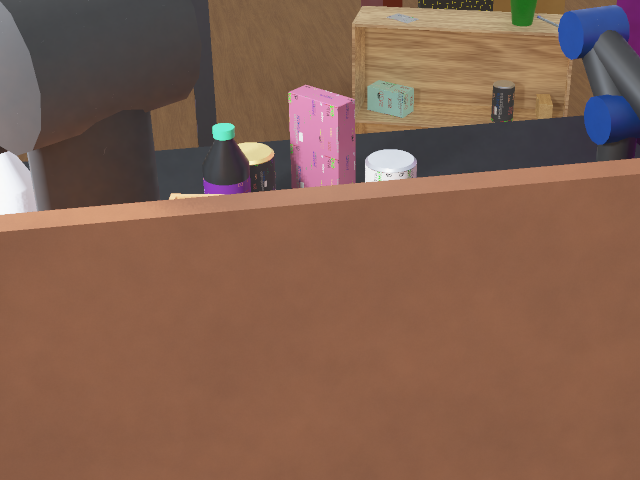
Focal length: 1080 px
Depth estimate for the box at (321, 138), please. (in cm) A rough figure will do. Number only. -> 156
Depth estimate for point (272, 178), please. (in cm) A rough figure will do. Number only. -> 157
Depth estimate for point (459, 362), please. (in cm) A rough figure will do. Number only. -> 65
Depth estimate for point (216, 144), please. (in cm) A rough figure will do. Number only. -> 147
